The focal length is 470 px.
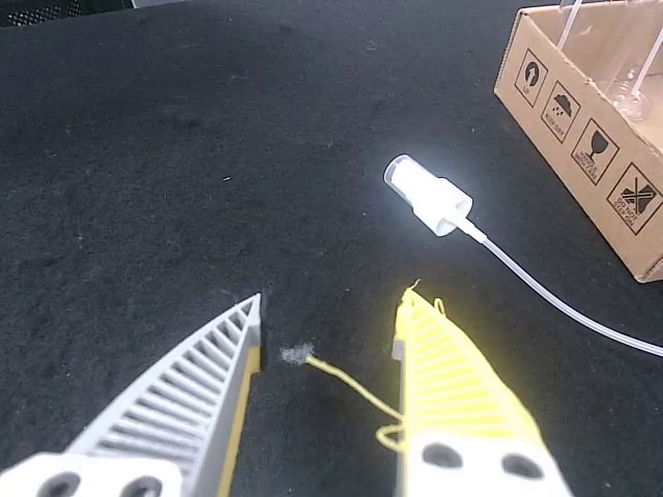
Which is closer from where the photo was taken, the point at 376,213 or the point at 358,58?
the point at 376,213

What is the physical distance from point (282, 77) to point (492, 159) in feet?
0.468

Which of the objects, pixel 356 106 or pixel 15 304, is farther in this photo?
pixel 356 106

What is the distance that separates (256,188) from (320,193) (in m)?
0.033

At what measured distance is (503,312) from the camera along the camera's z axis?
194 millimetres

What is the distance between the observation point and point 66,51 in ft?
1.089

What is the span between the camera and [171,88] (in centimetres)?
29.7

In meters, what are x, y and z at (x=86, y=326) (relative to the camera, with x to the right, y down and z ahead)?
(-0.094, 0.034, 0.189)

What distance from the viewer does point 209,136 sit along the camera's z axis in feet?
0.869

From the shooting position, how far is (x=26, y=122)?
277 millimetres

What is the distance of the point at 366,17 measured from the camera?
358mm

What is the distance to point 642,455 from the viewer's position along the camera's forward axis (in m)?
0.158

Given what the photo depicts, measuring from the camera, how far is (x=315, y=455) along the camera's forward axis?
16.1cm

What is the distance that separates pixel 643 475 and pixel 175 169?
0.774 ft

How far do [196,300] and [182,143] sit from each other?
106 mm

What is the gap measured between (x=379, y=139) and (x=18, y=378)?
201mm

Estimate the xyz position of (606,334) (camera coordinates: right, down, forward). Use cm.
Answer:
(11.3, 3.7, 18.7)

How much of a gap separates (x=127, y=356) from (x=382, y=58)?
245 millimetres

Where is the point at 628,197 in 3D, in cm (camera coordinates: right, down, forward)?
(12.7, -1.9, 19.5)

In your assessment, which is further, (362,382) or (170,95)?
(170,95)

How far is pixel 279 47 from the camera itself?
329mm
